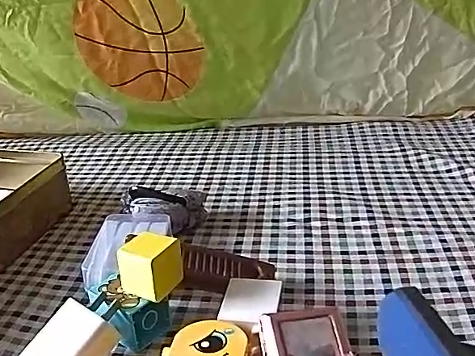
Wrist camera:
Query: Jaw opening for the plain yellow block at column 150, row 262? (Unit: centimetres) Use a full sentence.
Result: A gripper closing on the plain yellow block at column 150, row 262 needs an opening of about 3.6 cm.
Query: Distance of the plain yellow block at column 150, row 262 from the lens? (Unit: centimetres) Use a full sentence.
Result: In this image, the depth of the plain yellow block at column 150, row 262 is roughly 26.2 cm.
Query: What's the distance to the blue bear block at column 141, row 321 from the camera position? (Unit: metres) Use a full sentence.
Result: Measured from the camera, the blue bear block at column 141, row 321 is 0.273 m away.
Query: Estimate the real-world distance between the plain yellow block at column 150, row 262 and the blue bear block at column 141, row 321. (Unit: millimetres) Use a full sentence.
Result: The plain yellow block at column 150, row 262 and the blue bear block at column 141, row 321 are 40 mm apart.
